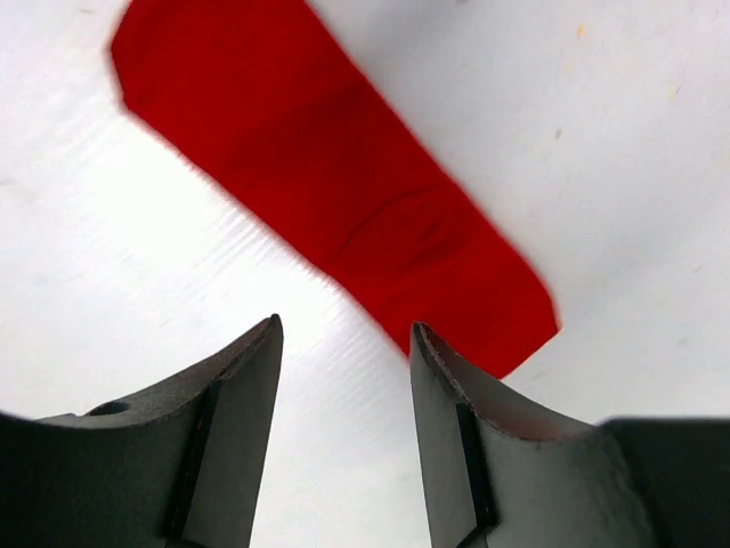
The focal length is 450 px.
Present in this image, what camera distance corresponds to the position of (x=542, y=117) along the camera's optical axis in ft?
0.680

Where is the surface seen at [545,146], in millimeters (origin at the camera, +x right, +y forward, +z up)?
(88, 213, 63)

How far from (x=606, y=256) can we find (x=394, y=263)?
0.119 metres

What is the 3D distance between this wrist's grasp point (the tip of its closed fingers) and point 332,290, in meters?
0.082

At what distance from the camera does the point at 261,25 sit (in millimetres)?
176

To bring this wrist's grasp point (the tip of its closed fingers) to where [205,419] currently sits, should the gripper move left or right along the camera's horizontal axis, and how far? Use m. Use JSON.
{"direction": "left", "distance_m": 0.022}

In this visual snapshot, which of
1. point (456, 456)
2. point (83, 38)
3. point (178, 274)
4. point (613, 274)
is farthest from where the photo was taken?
point (613, 274)

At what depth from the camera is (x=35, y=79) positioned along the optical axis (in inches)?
6.88

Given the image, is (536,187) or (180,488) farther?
(536,187)

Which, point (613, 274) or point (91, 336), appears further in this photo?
point (613, 274)

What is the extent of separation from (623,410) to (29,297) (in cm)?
35.1

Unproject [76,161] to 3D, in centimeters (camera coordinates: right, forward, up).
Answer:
(-12.2, 18.9, 4.9)

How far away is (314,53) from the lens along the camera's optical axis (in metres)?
0.182

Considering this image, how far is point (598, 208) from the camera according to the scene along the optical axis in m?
0.230

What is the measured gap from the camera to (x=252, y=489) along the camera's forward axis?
4.46 inches

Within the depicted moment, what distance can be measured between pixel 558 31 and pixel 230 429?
20.5 centimetres

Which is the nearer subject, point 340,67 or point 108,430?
point 108,430

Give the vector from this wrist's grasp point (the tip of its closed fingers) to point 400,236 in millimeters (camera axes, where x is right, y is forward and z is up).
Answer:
(24, 71, 37)

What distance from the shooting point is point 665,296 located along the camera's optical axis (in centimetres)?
25.9

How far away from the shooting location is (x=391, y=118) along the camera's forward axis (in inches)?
7.79

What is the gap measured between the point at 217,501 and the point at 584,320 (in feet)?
0.768

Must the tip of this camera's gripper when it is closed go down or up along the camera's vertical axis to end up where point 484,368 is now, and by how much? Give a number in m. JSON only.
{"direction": "down", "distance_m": 0.035}

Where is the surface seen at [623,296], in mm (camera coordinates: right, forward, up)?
(150, 255, -11)

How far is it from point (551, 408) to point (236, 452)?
24.1 cm

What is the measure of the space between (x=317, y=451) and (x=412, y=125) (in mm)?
197

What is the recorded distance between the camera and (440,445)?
0.298ft

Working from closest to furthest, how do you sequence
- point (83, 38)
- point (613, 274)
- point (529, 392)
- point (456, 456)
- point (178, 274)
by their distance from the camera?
point (456, 456)
point (83, 38)
point (178, 274)
point (613, 274)
point (529, 392)
